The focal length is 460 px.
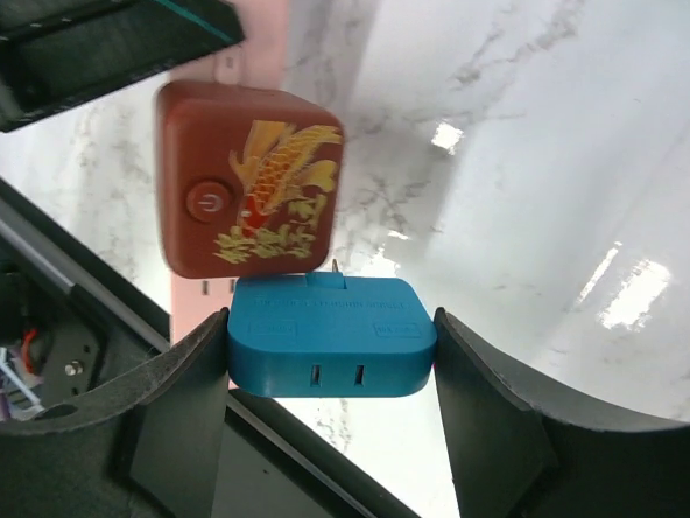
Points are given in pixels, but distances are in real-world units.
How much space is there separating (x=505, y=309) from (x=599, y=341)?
0.126 ft

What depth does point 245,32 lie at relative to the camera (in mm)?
171

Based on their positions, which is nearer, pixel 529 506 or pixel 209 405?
pixel 529 506

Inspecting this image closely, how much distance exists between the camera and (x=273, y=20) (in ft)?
0.571

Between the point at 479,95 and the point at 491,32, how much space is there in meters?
0.025

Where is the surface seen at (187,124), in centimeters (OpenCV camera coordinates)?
(-4.4, -3.7, 12.6)

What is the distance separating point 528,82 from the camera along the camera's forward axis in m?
0.184

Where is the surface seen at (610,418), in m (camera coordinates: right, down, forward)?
(0.039, 0.023, 0.067)

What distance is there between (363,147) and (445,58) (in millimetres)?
53

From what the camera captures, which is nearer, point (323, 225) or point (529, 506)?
point (529, 506)

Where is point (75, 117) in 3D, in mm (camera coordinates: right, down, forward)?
(-186, -98, 310)

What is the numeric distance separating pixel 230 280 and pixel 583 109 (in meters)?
0.155

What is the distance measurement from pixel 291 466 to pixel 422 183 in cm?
18.2

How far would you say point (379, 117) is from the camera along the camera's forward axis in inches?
8.43

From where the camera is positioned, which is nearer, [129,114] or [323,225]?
[323,225]

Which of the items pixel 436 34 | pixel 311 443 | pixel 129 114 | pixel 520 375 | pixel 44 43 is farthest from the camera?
pixel 129 114

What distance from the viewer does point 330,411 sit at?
24.9 cm

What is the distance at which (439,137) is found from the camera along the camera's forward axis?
0.203 metres

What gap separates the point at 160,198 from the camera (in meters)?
0.140

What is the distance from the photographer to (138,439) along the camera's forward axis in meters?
0.074

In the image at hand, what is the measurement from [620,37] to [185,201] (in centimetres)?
16.7

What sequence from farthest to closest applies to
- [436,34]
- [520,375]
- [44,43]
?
[436,34], [44,43], [520,375]

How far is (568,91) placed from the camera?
0.586ft
